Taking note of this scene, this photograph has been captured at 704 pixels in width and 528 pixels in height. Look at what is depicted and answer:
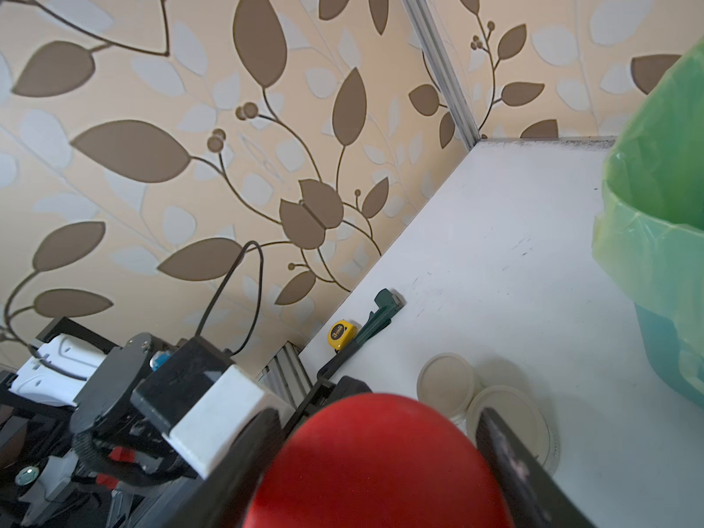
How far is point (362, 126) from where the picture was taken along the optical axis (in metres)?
0.693

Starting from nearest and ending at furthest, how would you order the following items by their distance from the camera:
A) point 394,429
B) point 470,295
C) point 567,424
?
point 394,429 → point 567,424 → point 470,295

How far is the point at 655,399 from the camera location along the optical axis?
0.288 m

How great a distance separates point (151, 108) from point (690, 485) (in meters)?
0.831

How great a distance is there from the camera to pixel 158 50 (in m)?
0.513

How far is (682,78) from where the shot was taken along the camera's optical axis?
0.627ft

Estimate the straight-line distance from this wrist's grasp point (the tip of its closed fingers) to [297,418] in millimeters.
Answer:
104

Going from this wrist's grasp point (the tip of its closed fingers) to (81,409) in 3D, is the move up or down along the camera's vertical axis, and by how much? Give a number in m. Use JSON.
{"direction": "down", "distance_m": 0.039}

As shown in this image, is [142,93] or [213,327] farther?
[213,327]

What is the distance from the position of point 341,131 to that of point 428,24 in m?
0.306

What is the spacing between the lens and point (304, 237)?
2.349 feet

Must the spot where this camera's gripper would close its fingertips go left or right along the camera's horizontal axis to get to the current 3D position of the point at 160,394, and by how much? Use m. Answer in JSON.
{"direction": "left", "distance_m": 0.087}

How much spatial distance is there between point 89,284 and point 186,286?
0.486 feet

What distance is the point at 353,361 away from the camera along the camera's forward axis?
1.952 feet

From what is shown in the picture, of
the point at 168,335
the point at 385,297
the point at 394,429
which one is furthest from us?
the point at 168,335

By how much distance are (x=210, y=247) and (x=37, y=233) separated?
0.249 m

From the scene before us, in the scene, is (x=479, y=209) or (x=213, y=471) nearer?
(x=213, y=471)

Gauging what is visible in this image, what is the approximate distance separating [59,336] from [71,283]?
0.270 metres

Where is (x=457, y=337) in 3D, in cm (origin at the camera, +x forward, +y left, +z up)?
(47.8, -17.7, -11.3)

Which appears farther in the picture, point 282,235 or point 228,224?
point 282,235

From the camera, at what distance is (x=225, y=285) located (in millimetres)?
674

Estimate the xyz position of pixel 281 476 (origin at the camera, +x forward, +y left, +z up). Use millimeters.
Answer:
(87, 20, -56)

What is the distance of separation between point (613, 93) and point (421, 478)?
2.275 ft

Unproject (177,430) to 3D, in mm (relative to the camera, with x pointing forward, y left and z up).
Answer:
(122, 67, -60)

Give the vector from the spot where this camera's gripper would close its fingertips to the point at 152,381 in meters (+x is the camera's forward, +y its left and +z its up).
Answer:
(0.037, 0.092, 0.003)

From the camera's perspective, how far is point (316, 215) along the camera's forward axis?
0.711m

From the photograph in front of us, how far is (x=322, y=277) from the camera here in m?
0.770
